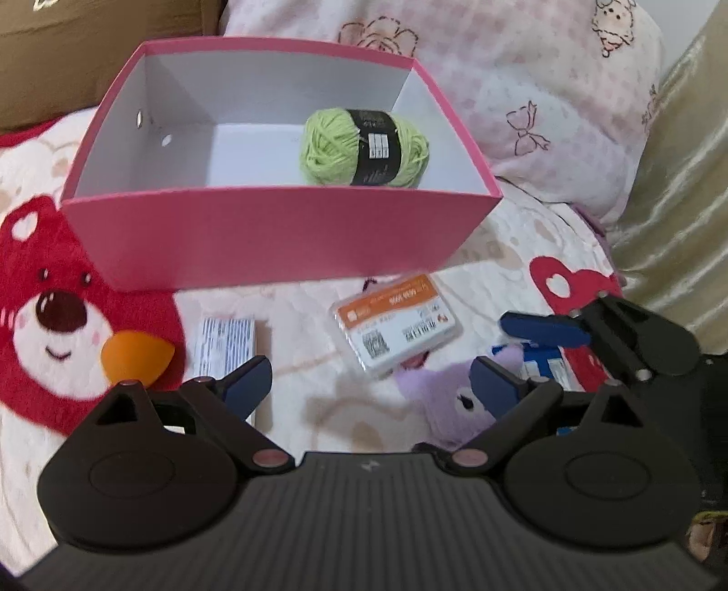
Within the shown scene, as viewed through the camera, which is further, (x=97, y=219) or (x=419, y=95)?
(x=419, y=95)

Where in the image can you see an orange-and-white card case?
(394, 332)

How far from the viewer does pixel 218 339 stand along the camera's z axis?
8.31 inches

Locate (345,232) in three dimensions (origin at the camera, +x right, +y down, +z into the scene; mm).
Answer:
(-18, -39, 223)

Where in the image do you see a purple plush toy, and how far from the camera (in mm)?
[437, 400], 235 mm

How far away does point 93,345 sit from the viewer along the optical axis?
188 mm

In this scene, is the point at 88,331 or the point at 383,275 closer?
the point at 88,331

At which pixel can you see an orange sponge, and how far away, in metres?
[137,357], 0.180 metres

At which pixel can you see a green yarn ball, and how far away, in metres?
(364, 148), 0.273 metres

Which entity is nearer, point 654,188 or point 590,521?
point 590,521

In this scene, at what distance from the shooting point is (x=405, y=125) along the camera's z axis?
0.960 ft

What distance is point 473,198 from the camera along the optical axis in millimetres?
222

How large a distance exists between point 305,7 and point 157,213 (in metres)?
0.305

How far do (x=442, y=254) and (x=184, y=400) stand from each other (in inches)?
9.70

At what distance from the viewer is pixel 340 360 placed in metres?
0.250

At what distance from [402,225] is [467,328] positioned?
12.2 centimetres

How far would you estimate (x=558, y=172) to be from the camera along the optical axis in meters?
0.406

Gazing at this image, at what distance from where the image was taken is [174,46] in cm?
21.2

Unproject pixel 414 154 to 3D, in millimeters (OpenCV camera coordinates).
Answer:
(40, -129, 300)

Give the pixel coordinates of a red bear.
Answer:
(55, 318)

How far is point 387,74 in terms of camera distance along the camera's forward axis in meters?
0.319

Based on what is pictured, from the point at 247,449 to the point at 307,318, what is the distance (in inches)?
7.75

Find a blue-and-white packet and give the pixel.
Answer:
(542, 368)
